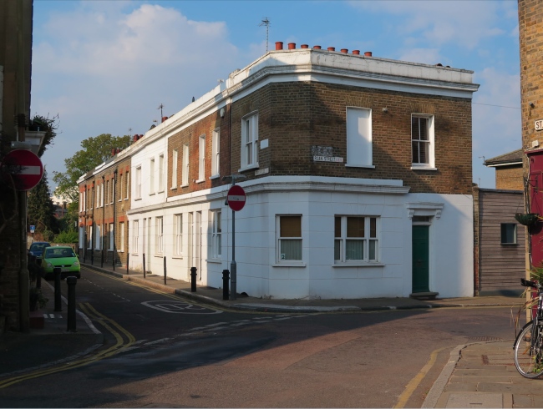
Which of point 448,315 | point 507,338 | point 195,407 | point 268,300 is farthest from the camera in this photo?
point 268,300

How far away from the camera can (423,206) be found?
21.7 metres

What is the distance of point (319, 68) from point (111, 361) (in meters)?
12.9

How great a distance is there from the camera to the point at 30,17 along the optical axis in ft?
59.3

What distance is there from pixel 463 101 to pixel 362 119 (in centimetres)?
424

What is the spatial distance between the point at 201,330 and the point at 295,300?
250 inches

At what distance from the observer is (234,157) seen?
23438 mm

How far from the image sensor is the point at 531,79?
10664mm

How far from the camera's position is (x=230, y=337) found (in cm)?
1246

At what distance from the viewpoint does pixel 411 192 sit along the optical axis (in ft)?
71.5

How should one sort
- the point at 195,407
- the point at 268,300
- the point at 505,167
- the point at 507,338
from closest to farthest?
the point at 195,407, the point at 507,338, the point at 268,300, the point at 505,167

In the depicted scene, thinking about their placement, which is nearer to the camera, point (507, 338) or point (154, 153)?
point (507, 338)

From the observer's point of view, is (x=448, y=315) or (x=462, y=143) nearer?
(x=448, y=315)

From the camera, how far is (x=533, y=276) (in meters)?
8.41

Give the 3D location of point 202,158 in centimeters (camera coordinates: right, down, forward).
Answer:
(-293, -197, 2719)

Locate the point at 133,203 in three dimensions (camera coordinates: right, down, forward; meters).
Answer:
(-8.31, -0.08, 38.50)

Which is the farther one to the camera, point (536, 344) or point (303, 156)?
point (303, 156)

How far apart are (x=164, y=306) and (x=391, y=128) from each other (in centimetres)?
954

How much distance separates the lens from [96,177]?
5200 cm

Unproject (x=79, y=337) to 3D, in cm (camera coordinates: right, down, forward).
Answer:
(-374, 260, 1251)

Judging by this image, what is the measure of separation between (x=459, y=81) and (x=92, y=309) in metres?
14.5

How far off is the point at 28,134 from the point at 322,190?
30.9 ft

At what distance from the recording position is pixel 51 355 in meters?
10.7
